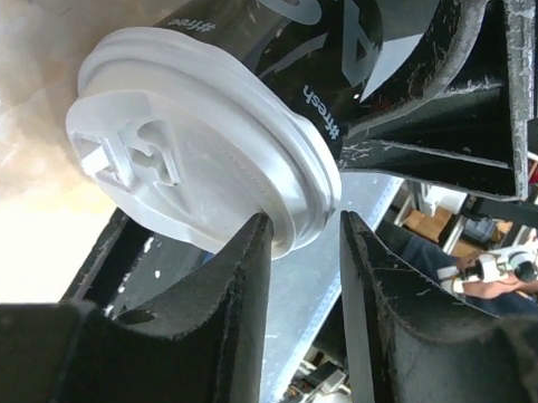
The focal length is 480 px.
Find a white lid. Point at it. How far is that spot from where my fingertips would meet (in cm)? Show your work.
Where the fingertips would meet: pixel (303, 222), depth: about 14.9 cm
White lid: pixel (195, 147), depth: about 12.7 cm
Ahead = object depth - fingertip depth = 12.7 - 14.9 = -2.2 cm
Right of the fingertips: about -2.8 cm
Down from the fingertips: about -2.2 cm
Straight-line distance = sqrt(ahead^2 + right^2 + down^2) = sqrt((-2.2)^2 + (-2.8)^2 + (-2.2)^2) = 4.2 cm
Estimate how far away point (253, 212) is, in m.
0.137
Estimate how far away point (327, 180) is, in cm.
13.2
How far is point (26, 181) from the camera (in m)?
0.153
